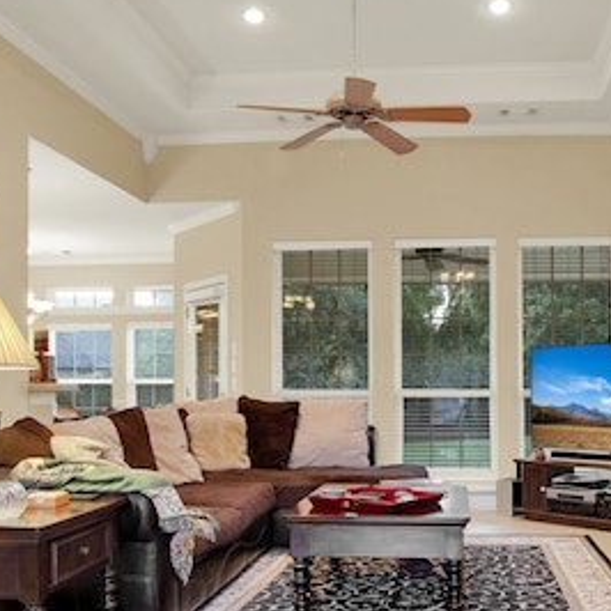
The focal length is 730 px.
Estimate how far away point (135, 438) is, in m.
4.17
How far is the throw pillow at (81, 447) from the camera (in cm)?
296.1
